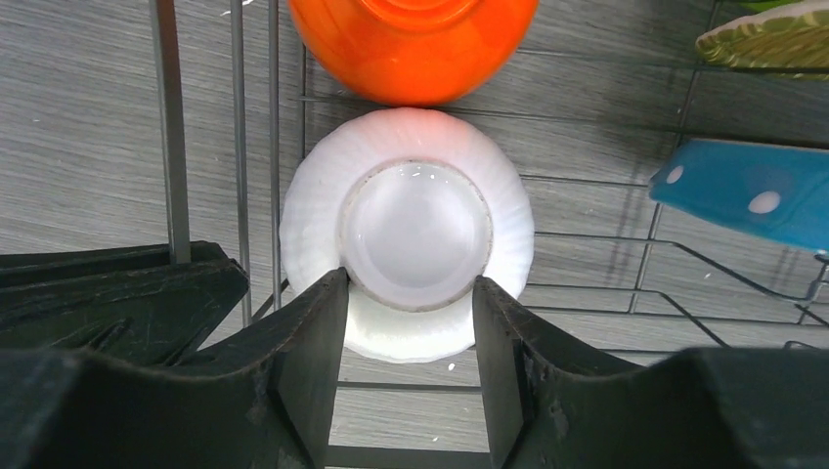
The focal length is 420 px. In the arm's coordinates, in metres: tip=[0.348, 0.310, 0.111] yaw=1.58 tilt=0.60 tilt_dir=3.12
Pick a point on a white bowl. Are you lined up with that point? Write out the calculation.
White bowl: at (407, 202)
Going straight down, the gripper lands at: (408, 283)
Error right in the picture ≈ -0.001 m
Error up in the picture ≈ 0.028 m
Picture right, in the arm's axes = (cos(yaw), sin(yaw)) = (cos(1.58), sin(1.58)) = (-0.009, 1.000)
Picture up, in the arm's axes = (-sin(yaw), cos(yaw)) = (-1.000, -0.009)
Move = error right × picture right + error up × picture up = -0.001 × (-0.009, 1.000) + 0.028 × (-1.000, -0.009) = (-0.028, -0.001) m
New position = tip + move = (0.348, 0.310) + (-0.028, -0.001) = (0.320, 0.309) m
Length of the move = √((-0.028)² + (-0.001)²) = 0.028 m
Lined up (within 0.02 m)? 0.028 ≥ 0.02, so no
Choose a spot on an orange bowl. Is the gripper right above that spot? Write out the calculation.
Orange bowl: at (413, 51)
Going straight down, the gripper lands at: (408, 283)
Error right in the picture ≈ 0.002 m
Error up in the picture ≈ 0.079 m
Picture right, in the arm's axes = (cos(yaw), sin(yaw)) = (cos(1.58), sin(1.58)) = (-0.009, 1.000)
Picture up, in the arm's axes = (-sin(yaw), cos(yaw)) = (-1.000, -0.009)
Move = error right × picture right + error up × picture up = 0.002 × (-0.009, 1.000) + 0.079 × (-1.000, -0.009) = (-0.079, 0.001) m
New position = tip + move = (0.348, 0.310) + (-0.079, 0.001) = (0.269, 0.311) m
Length of the move = √((-0.079)² + 0.001²) = 0.079 m
Lined up (within 0.02 m)? 0.079 ≥ 0.02, so no
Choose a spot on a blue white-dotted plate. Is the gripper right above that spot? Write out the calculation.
Blue white-dotted plate: at (735, 194)
Going straight down, the gripper lands at: (408, 283)
Error right in the picture ≈ 0.107 m
Error up in the picture ≈ 0.033 m
Picture right, in the arm's axes = (cos(yaw), sin(yaw)) = (cos(1.58), sin(1.58)) = (-0.009, 1.000)
Picture up, in the arm's axes = (-sin(yaw), cos(yaw)) = (-1.000, -0.009)
Move = error right × picture right + error up × picture up = 0.107 × (-0.009, 1.000) + 0.033 × (-1.000, -0.009) = (-0.034, 0.107) m
New position = tip + move = (0.348, 0.310) + (-0.034, 0.107) = (0.314, 0.417) m
Length of the move = √((-0.034)² + 0.107²) = 0.112 m
Lined up (within 0.02 m)? 0.112 ≥ 0.02, so no
